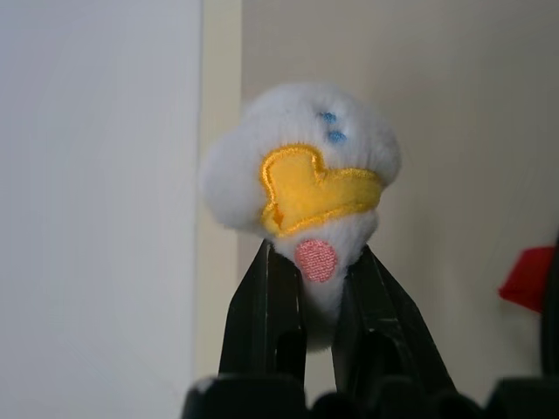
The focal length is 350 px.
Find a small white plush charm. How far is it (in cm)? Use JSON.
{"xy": [302, 166], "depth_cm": 7.0}
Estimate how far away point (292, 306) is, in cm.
6.2
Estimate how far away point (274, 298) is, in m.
0.063
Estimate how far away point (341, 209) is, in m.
0.069
